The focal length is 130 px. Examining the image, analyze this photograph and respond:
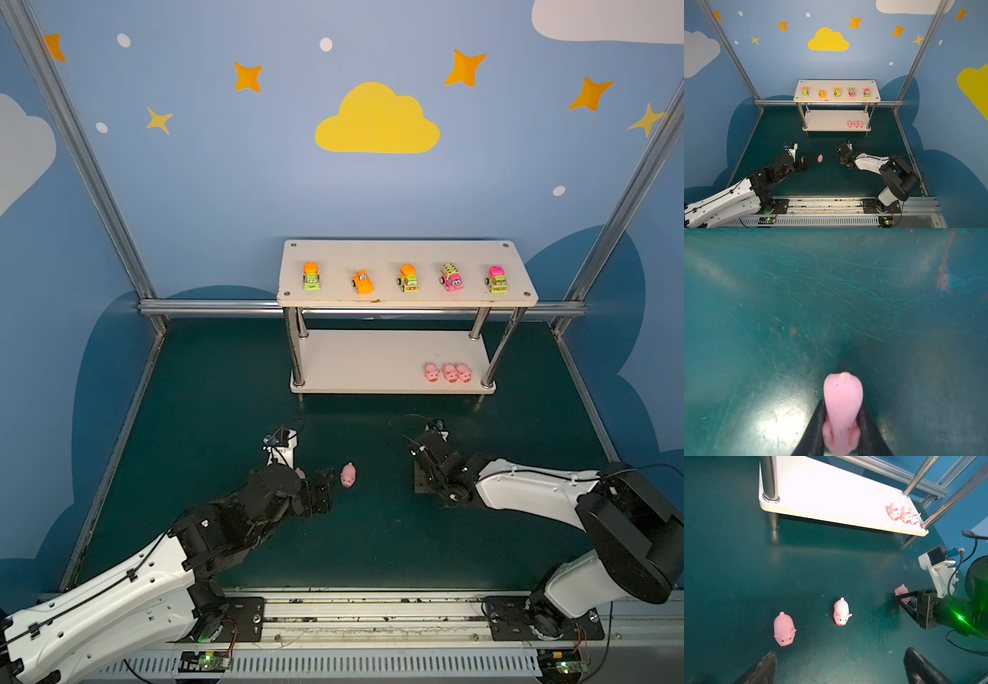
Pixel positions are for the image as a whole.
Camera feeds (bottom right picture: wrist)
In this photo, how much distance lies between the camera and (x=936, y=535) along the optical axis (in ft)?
2.01

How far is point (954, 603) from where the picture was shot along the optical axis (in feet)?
0.70

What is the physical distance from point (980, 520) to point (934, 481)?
0.867 ft

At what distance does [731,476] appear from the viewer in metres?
0.33

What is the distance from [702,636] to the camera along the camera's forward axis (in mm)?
181

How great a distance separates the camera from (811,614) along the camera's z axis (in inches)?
9.69

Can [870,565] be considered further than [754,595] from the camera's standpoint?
Yes

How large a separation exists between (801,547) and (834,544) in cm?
8.9

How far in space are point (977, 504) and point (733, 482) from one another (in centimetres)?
84.7

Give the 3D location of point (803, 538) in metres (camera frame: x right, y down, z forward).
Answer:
(-0.080, -0.068, 0.320)

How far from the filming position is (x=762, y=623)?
21.2cm

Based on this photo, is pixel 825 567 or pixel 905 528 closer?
pixel 825 567

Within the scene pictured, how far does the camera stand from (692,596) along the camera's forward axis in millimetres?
199

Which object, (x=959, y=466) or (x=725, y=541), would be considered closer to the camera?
(x=725, y=541)

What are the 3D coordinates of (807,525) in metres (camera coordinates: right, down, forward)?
(-0.073, -0.107, 0.344)

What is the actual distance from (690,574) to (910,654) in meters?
0.32

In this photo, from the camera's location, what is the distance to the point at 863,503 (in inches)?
14.40
